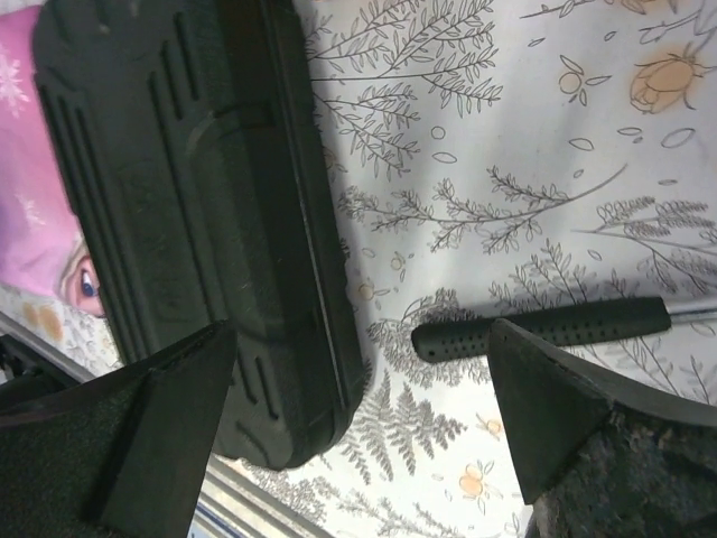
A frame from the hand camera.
### If the black dotted tool handle must end up exactly halfway across the photo, which way does it travel, right or left?
Left.

### Which way should the camera pan to push the black dotted tool handle out of the frame as quickly as possible: left or right?
Left.

